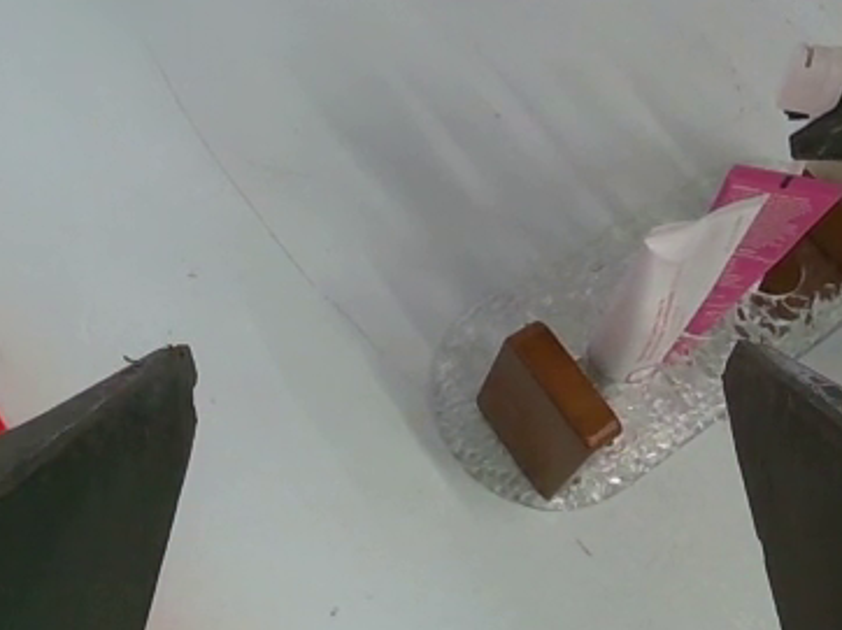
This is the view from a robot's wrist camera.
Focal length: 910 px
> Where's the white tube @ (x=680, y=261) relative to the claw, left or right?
Right.
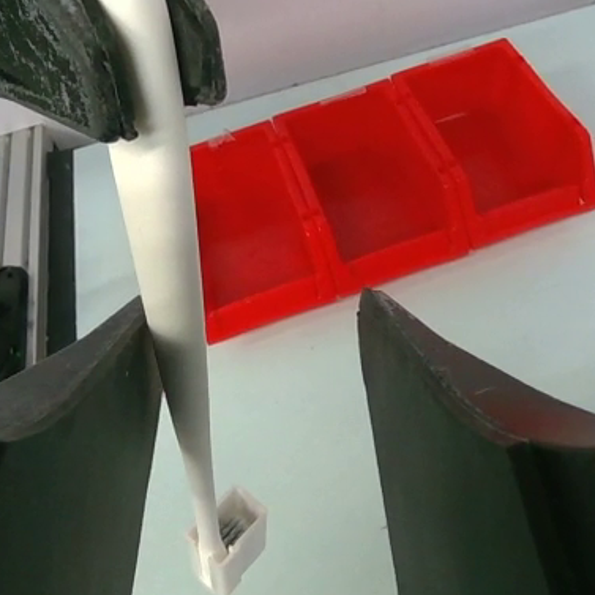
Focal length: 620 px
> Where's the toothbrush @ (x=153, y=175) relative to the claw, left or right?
Left.
